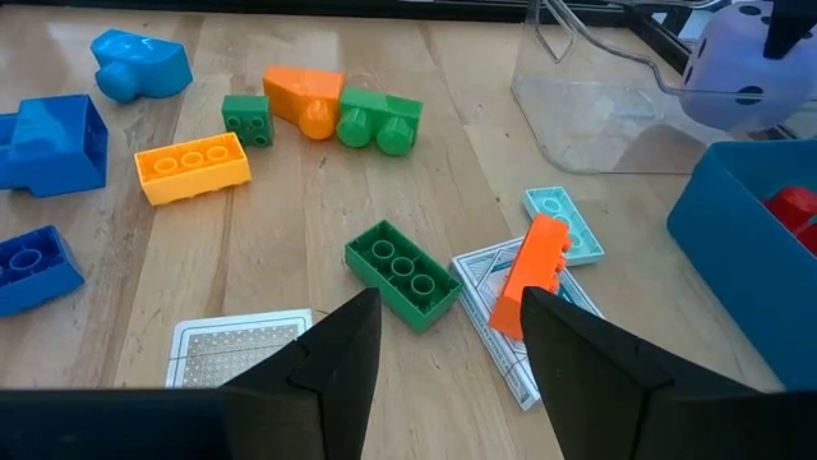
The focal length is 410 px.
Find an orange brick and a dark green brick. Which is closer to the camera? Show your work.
Orange brick: at (185, 170), depth: about 26.4 cm
Dark green brick: at (245, 109), depth: about 29.2 cm
Comparison: 26.4 < 29.2
Answer: orange brick
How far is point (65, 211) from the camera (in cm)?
25.6
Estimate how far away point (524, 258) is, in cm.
21.1
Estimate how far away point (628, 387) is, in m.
0.061
